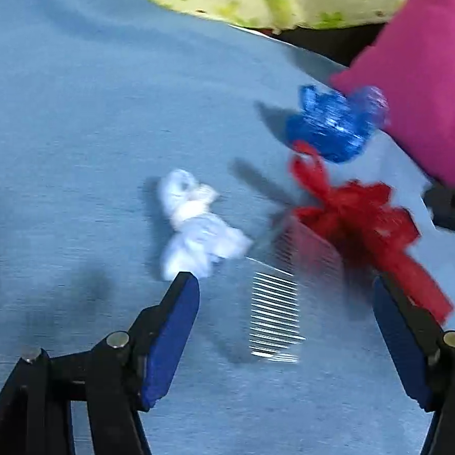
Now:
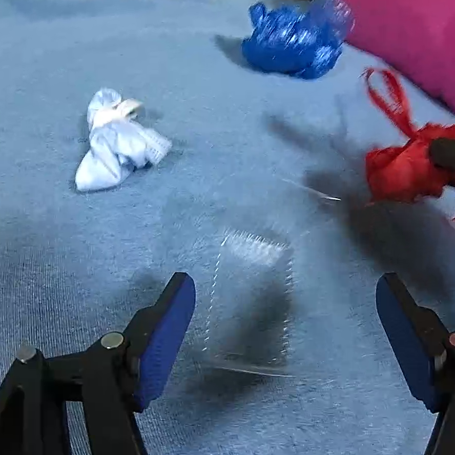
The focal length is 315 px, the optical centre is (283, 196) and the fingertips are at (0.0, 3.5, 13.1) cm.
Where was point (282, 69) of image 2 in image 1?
[320, 152]
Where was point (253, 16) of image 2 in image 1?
[304, 98]
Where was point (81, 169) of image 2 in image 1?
[169, 258]
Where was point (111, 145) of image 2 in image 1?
[207, 245]
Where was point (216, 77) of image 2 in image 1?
[262, 153]
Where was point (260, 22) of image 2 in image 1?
[309, 106]
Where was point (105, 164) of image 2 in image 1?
[196, 259]
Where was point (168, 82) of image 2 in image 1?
[217, 154]
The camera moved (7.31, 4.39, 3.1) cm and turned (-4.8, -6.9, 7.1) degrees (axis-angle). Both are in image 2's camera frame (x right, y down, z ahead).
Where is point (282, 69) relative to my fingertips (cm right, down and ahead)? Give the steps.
Same point in image 1: (320, 152)
Lens distortion: small
With the camera's turn undone = (320, 152) rotated by (4.8, 6.9, -7.1) degrees = (352, 117)
Disparity in x = 352 - 282 = 70 px
Pixels from centre = 352 - 283 = 69 px
Depth = (focal length * move right - pixels from centre * move ahead) / disparity = (315 * 7.31 - 69 * 3.1) / 70 = (2302.65 - 213.9) / 70 = 2088.75 / 70 = 29.8 cm
Right of the camera: about -0.1 cm
Down from the camera: about -12.8 cm
From the fingertips = (right, down, depth) - fingertips = (-0.1, -12.8, 29.8) - (0.0, 3.5, 13.1) = (-0.1, -16.3, 16.7) cm
Would the fingertips close on that exact spot? no
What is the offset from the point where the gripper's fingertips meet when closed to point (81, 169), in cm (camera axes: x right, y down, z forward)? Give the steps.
Same point in image 1: (169, 258)
Lens distortion: too large to triangulate
Depth: about 14.8 cm
Right of the camera: about -11.1 cm
Down from the camera: about -1.5 cm
From the fingertips = (right, down, depth) - fingertips = (-11.1, -1.5, 14.8) - (0.0, 3.5, 13.1) = (-11.1, -5.0, 1.7) cm
Would the fingertips close on that exact spot? no
